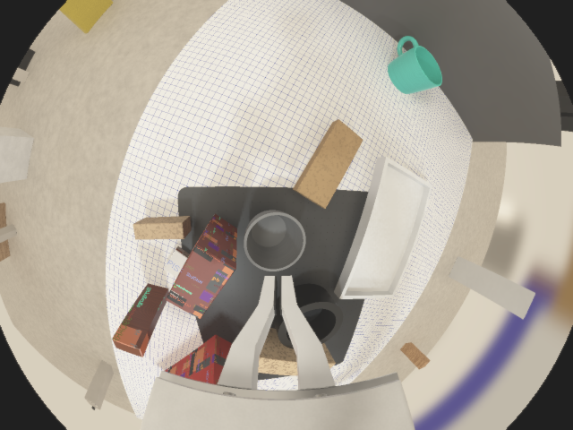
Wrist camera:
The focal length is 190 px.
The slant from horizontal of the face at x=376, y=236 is 0°.
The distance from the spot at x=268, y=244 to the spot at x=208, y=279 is 120 millimetres.
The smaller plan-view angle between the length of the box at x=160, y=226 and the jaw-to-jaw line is 2°.
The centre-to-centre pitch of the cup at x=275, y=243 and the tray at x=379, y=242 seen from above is 202 millimetres.
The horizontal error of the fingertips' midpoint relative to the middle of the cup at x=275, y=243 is 11 millimetres.
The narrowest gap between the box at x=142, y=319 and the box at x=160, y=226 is 83 millimetres.
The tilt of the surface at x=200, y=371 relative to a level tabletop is 90°.
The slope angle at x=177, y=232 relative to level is 1°.
